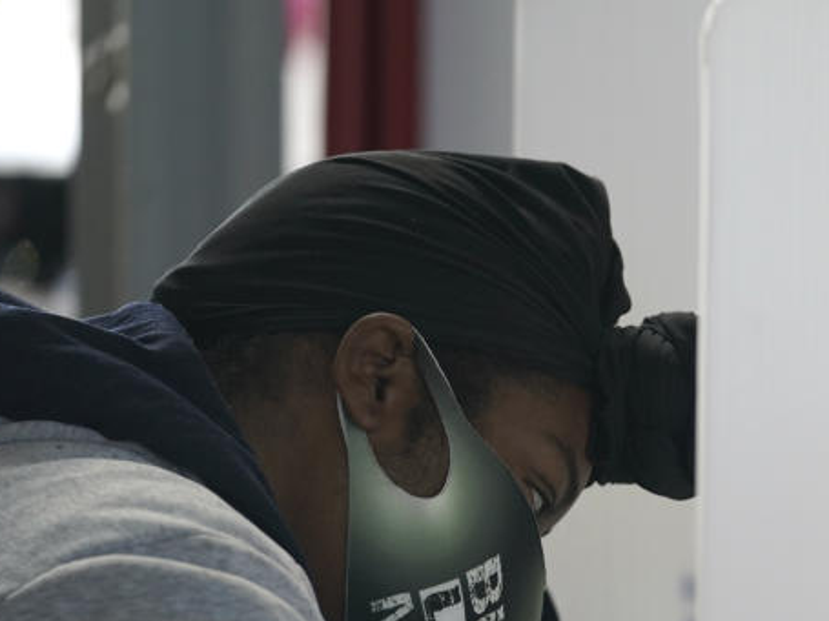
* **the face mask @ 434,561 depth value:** 1.551 meters
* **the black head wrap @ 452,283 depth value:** 1.525 meters
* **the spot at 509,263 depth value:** 1.545 meters
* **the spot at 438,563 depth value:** 1.554 meters
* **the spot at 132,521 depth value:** 1.241 meters
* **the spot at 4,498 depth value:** 1.291 meters
